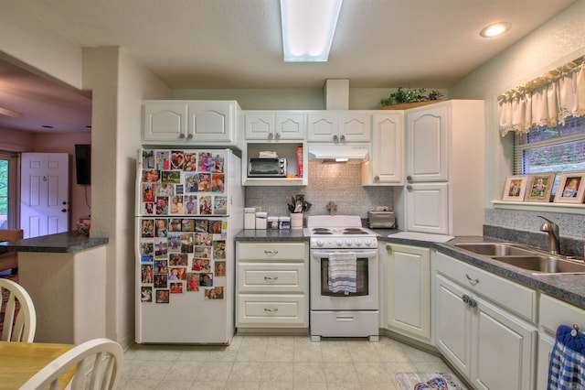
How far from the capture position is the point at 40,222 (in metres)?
4.64

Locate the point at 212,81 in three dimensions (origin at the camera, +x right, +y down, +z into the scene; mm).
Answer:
(-862, -1227, 2754)

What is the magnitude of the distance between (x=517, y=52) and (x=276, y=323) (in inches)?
119

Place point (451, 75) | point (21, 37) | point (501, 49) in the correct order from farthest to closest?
point (451, 75)
point (501, 49)
point (21, 37)

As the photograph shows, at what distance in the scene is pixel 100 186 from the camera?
6.84ft

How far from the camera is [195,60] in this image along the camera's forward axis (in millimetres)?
2354

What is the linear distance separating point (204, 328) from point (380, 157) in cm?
229

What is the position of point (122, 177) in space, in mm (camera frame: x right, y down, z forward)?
(-1429, -150, 2152)

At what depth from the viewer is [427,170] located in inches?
95.7

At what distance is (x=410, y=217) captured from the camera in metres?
2.55

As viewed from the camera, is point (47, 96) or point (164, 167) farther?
point (47, 96)

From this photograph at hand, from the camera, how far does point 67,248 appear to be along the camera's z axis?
1733 millimetres

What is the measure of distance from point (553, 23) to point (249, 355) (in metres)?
3.31

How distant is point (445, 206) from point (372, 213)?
0.70m

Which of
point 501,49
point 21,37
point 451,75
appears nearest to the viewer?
point 21,37

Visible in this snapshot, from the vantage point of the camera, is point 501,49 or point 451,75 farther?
point 451,75

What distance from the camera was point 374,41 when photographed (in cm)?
204

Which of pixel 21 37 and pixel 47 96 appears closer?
pixel 21 37

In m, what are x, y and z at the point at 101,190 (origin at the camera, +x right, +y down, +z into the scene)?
(-1.56, -0.03, 2.08)

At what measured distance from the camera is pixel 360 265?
229 centimetres

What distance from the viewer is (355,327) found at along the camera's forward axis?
2.27 metres

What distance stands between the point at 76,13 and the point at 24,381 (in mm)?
2119

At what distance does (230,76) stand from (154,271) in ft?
6.58
